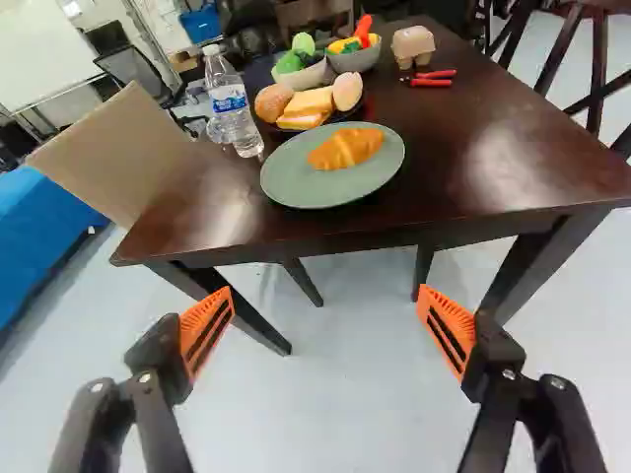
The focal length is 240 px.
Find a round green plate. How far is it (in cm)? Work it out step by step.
Position in the image: (296, 182)
Endpoints: (261, 182), (405, 148)
Size in the image = √((405 - 261)² + (182 - 148)²) = 148 px
Actual size ≈ 24.7 cm
Distance = focal length · actual size / size in the image = 240 · 24.7 / 148 = 40.1 cm
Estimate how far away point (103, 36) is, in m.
2.998
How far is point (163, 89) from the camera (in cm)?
222.5
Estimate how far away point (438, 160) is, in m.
0.371
